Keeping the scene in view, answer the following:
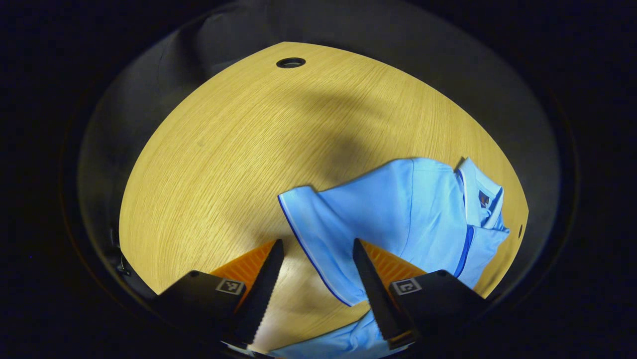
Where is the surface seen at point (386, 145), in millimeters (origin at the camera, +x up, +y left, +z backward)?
(50, -81, -170)

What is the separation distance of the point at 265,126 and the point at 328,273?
19.6cm

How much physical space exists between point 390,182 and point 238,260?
0.540 ft

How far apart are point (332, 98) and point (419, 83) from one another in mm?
207

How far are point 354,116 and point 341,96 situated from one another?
0.145ft

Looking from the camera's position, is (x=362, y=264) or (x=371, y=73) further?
(x=371, y=73)

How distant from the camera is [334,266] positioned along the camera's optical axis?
0.434ft

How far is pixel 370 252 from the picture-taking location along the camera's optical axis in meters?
0.111

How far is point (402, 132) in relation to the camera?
175 millimetres

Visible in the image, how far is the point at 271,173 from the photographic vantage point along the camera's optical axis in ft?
0.529

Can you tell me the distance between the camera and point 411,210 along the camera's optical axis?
0.497ft

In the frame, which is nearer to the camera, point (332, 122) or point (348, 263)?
point (348, 263)

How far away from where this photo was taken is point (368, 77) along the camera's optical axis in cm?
20.2

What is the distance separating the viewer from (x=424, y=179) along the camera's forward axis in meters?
0.159

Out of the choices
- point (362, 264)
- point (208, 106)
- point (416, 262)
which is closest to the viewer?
point (362, 264)

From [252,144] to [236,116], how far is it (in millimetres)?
65

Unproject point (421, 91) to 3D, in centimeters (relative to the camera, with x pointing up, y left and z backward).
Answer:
(19.1, -19.2, -19.9)

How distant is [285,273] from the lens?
0.136 meters

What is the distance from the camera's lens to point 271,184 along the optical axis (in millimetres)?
158

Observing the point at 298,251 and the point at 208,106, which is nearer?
the point at 298,251

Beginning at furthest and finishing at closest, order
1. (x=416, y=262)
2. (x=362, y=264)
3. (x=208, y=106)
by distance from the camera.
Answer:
(x=208, y=106), (x=416, y=262), (x=362, y=264)

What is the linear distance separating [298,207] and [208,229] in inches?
4.48

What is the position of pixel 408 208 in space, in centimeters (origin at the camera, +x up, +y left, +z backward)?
(-3.1, -9.9, -15.2)
